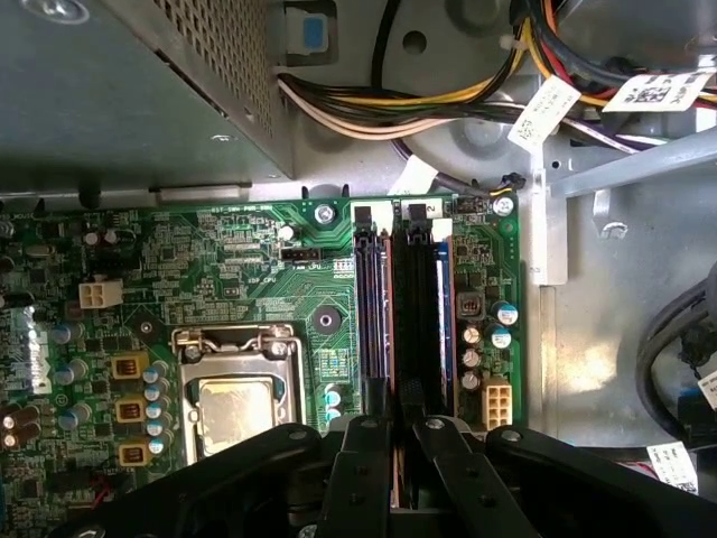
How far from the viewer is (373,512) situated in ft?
0.25

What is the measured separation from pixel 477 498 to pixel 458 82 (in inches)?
6.36

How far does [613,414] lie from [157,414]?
0.655ft

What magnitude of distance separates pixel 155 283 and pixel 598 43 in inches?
7.43

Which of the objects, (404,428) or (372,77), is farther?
(372,77)

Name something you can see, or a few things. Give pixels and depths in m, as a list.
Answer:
- grey perforated power supply [136,90]: 0.077 m
- green motherboard [224,246]: 0.181 m
- square processor socket [238,404]: 0.180 m

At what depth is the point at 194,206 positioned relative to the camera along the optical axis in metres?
0.18

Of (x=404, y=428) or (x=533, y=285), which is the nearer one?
(x=404, y=428)

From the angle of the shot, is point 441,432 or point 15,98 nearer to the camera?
point 15,98

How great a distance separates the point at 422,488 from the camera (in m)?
0.11

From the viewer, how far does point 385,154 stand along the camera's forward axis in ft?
0.61

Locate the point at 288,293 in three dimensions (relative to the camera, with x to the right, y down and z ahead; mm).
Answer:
(-29, 8, 181)

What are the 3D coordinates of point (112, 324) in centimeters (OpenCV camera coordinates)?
(-10.3, 2.1, 18.3)

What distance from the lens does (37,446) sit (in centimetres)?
18.7

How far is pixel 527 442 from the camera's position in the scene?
0.352 ft

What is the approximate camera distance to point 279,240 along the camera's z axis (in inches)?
7.10

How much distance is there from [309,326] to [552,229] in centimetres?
10.9

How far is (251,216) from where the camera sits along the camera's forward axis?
0.18 metres
